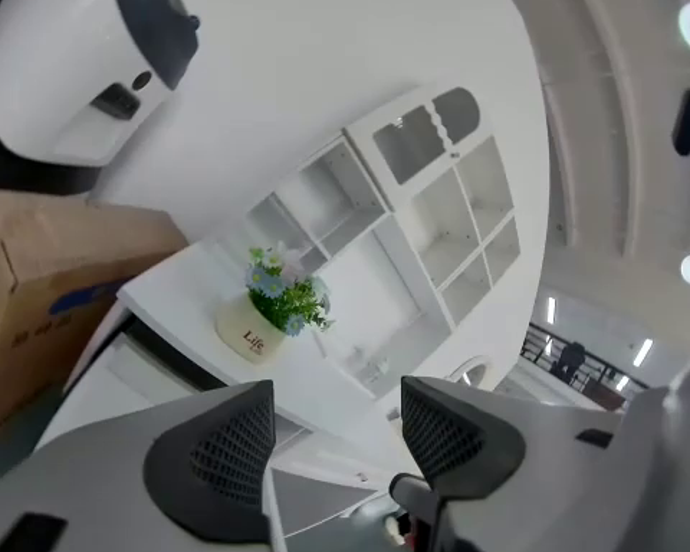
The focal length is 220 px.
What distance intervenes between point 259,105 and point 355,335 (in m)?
1.096

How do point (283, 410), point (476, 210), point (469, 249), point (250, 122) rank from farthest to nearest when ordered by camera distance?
point (476, 210) > point (469, 249) > point (250, 122) > point (283, 410)

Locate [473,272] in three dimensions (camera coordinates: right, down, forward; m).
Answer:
(0.700, -0.019, 1.081)

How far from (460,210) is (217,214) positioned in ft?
3.217

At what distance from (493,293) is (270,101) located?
1812mm

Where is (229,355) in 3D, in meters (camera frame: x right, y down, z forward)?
(-0.184, 0.128, 0.310)

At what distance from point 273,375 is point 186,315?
0.643ft

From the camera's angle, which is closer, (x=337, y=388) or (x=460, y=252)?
(x=337, y=388)

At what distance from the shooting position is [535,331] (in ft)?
14.680

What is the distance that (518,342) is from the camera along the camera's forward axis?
81.53 inches

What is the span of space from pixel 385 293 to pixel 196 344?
92.0 cm

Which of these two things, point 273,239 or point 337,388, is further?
point 273,239

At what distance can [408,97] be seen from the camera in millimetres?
574

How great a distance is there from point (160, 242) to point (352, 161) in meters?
0.602

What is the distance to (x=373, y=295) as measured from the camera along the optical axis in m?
1.056

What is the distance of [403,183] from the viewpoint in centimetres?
65.8

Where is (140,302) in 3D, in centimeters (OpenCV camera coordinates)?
(-25.8, 3.4, 21.1)

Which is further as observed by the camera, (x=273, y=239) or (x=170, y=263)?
(x=273, y=239)

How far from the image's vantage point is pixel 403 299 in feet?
3.727

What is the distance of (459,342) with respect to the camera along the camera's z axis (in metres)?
1.481

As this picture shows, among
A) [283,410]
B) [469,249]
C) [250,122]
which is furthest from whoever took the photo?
[469,249]

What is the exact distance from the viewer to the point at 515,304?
1.710 meters

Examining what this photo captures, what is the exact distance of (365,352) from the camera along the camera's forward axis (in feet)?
3.762
